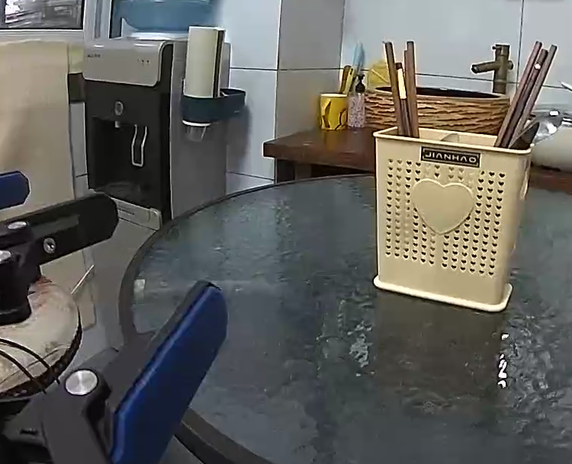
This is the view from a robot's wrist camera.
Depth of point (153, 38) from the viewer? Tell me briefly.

Roughly 108 cm.

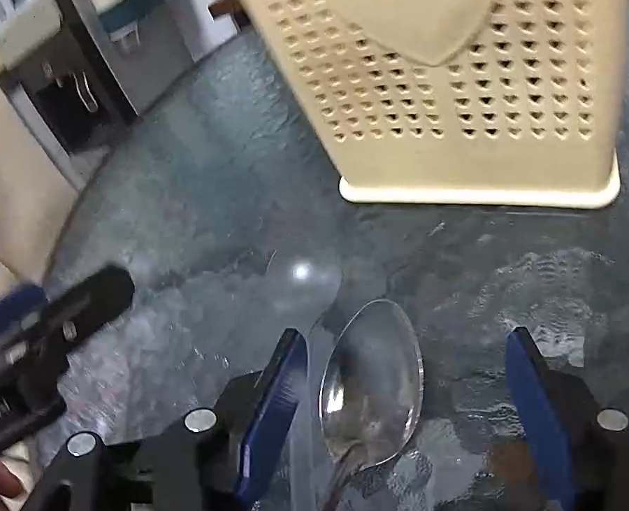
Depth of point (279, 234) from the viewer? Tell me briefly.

Roughly 23 cm.

